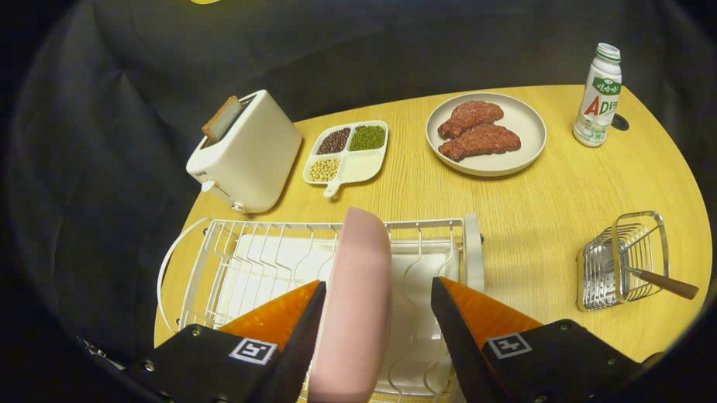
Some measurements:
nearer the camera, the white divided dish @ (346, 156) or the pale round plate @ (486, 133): pale round plate
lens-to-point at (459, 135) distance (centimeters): 36.2
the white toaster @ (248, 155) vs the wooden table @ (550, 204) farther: white toaster
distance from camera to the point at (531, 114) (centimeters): 32.2
